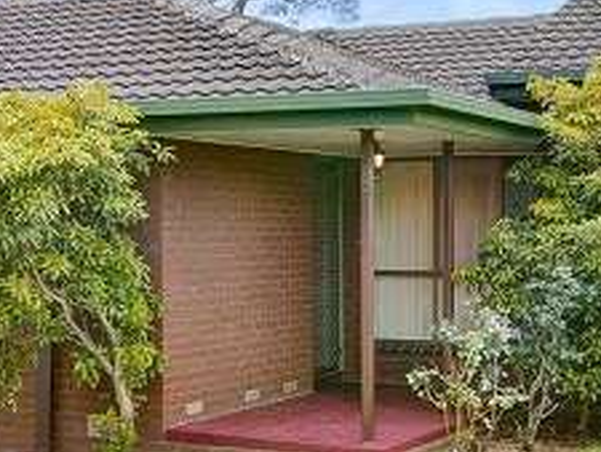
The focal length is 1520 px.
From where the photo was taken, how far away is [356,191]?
1496cm

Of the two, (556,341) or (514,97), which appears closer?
(556,341)

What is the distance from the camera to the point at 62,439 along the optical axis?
11.4 meters

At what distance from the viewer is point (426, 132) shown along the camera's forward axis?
11567 millimetres

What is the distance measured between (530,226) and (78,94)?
13.6 feet

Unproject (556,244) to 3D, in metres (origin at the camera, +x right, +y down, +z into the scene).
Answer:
(1.95, 0.15, 12.04)

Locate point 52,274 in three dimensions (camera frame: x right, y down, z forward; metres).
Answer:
(-1.63, 0.32, 9.90)

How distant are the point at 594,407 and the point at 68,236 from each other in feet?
16.6

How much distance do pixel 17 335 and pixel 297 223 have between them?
3881 millimetres

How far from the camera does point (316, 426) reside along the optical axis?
468 inches

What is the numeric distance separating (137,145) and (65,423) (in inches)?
85.8

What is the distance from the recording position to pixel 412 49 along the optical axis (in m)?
17.2

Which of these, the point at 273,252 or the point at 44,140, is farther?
the point at 273,252

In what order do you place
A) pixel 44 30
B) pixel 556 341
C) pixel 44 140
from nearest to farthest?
pixel 44 140 → pixel 556 341 → pixel 44 30

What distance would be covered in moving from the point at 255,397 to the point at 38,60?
135 inches

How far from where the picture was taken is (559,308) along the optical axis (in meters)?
11.7

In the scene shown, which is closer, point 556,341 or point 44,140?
point 44,140

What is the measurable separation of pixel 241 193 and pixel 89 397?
90.4 inches

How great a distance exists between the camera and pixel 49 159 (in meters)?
9.67

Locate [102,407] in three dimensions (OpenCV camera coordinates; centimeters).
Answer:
(-147, 136, 1123)

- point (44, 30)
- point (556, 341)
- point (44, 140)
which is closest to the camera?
point (44, 140)

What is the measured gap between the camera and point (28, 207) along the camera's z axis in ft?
31.7

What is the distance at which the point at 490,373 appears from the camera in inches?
466
